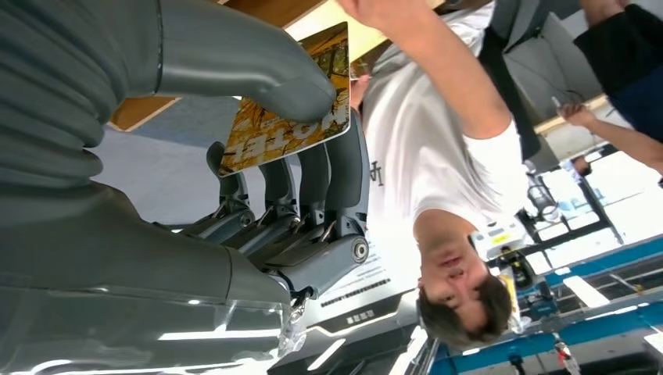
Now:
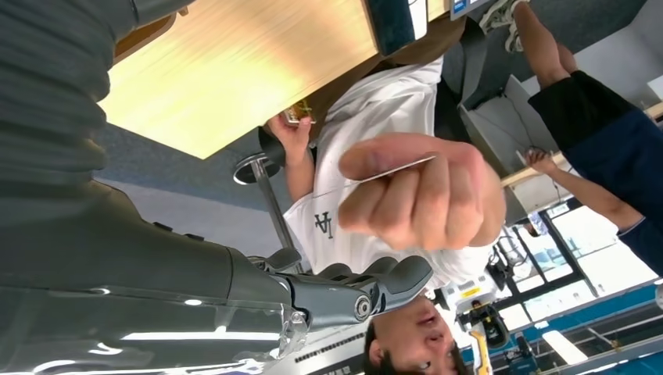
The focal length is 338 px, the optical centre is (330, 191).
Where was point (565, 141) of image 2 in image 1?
[611, 83]
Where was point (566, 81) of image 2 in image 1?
[618, 17]
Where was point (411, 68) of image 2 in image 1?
[463, 13]
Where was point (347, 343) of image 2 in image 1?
[371, 289]
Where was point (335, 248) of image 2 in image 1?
[385, 196]
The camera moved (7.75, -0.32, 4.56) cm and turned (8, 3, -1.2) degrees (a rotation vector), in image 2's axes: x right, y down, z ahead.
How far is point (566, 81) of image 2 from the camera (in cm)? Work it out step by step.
In image 1: (618, 17)
Lens distortion: small
Without the rotation = (618, 17) rotated by (-8, -3, 1.2) degrees = (577, 84)
Parallax in x = 577 - 566 = 11 px
Pixels from centre = 577 - 330 = 247 px
Depth = (focal length * move right - pixels from centre * move ahead) / parallax = (338 * 7.75 - 247 * 4.56) / 11 = (2619.5 - 1126.32) / 11 = 1493.18 / 11 = 135.7 cm
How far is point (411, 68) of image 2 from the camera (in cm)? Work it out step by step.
In image 1: (463, 13)
Lens distortion: small
Without the rotation = (463, 13) rotated by (-8, -3, 1.2) degrees = (439, 74)
Parallax in x = 439 - 411 = 28 px
Pixels from centre = 439 - 330 = 109 px
Depth = (focal length * move right - pixels from centre * move ahead) / parallax = (338 * 7.75 - 109 * 4.56) / 28 = (2619.5 - 497.04) / 28 = 2122.46 / 28 = 75.8 cm
